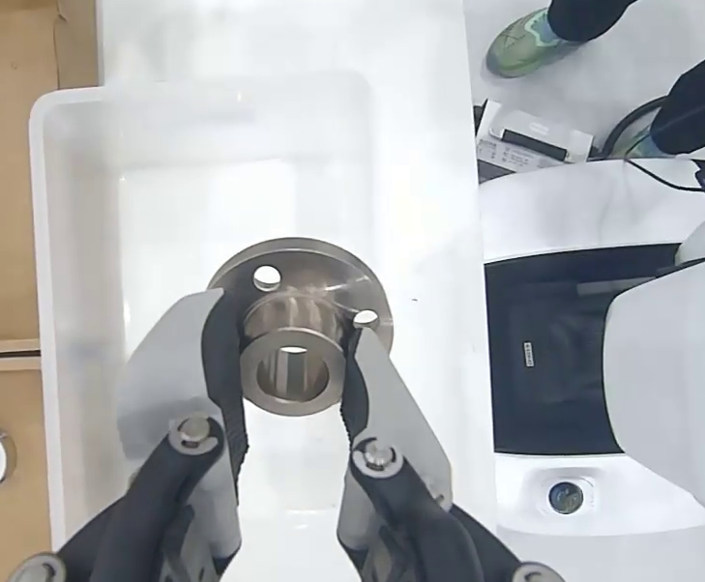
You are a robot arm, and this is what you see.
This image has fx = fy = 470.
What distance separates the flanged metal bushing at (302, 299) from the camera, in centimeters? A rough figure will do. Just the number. 12
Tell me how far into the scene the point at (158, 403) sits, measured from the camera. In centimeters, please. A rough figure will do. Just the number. 8
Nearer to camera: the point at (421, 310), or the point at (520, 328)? point at (421, 310)
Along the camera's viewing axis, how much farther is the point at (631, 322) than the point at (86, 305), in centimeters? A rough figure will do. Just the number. 11
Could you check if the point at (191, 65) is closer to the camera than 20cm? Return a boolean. false
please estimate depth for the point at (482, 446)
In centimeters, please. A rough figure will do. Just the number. 35
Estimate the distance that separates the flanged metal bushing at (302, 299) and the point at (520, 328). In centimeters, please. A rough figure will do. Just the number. 76
